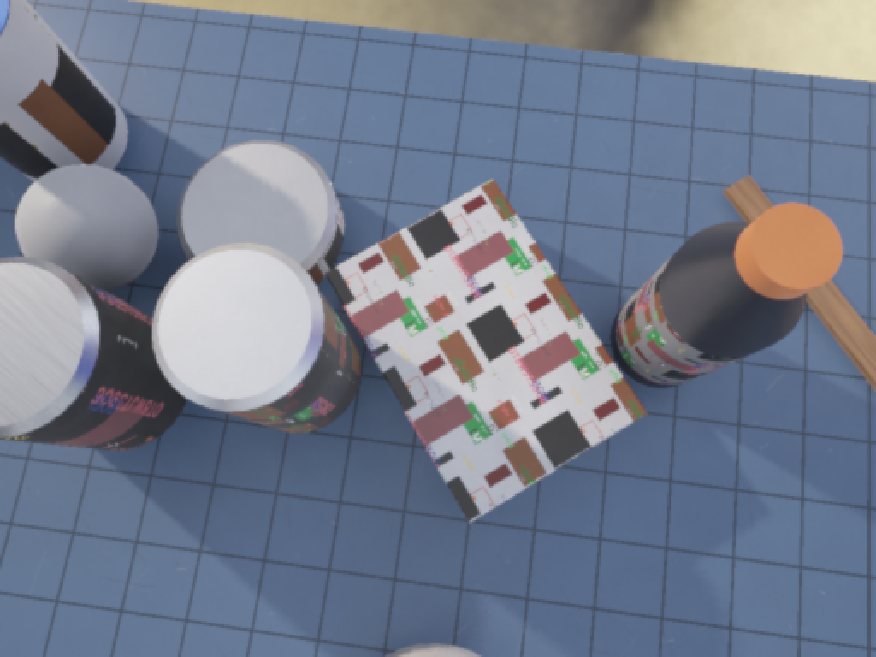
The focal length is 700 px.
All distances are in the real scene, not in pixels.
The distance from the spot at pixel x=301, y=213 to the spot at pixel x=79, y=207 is 10.5 cm.
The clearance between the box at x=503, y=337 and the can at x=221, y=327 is 0.5 cm.
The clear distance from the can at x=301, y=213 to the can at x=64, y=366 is 3.4 cm.
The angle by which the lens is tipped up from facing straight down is 13°.
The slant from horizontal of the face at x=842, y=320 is 1°.
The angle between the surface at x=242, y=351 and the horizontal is 0°.
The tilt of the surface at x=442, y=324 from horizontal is 0°.
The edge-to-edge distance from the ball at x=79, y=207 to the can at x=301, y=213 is 1.2 cm.
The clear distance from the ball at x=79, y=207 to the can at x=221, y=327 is 6.3 cm.
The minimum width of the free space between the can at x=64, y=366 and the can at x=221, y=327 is 2.6 cm.
